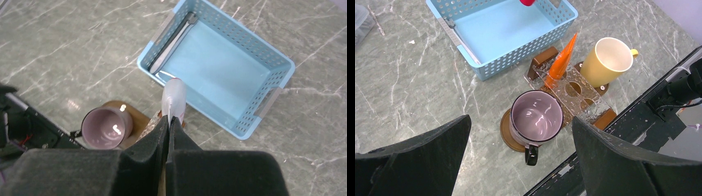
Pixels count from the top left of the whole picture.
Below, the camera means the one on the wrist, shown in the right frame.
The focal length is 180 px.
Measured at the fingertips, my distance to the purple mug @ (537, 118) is 0.221 m.
